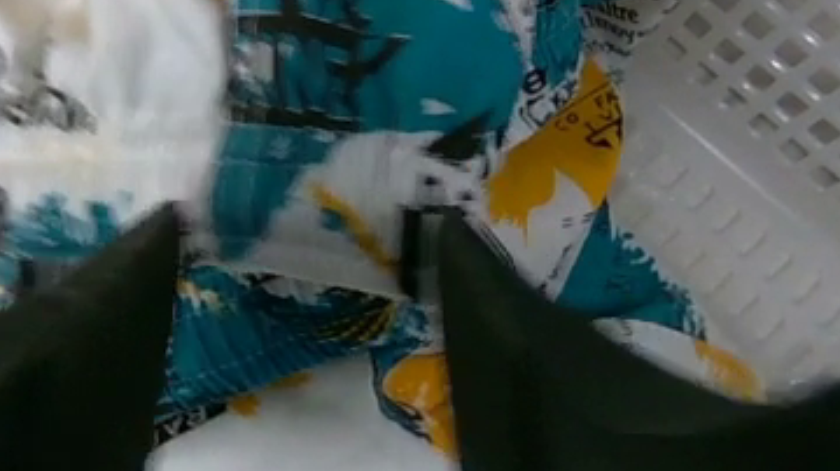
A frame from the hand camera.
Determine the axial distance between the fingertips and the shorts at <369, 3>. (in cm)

2.4 cm

